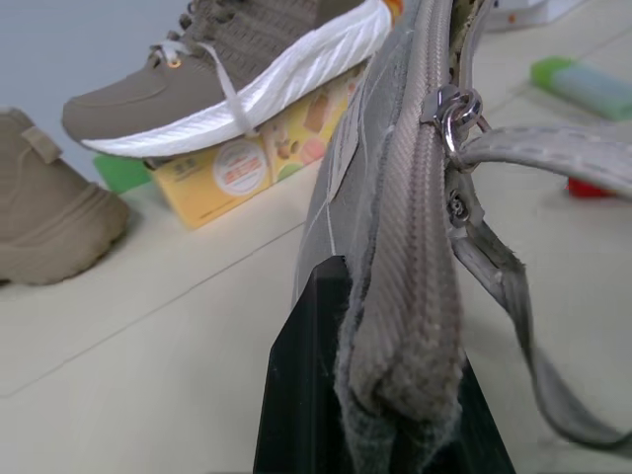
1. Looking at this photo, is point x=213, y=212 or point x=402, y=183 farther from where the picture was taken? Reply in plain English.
Point x=213, y=212, it's more distant.
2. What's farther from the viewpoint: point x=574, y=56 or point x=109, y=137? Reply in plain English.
point x=574, y=56
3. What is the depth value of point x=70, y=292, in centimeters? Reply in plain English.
Point x=70, y=292 sits about 30.2 centimetres away.
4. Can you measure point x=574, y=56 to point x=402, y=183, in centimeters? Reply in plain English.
Around 38.4 centimetres, point to point.
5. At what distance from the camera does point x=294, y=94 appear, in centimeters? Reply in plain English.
Around 30.5 centimetres.
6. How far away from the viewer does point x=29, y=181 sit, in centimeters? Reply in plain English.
Approximately 28.9 centimetres.
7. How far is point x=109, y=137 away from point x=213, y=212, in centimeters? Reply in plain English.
My estimate is 9.5 centimetres.
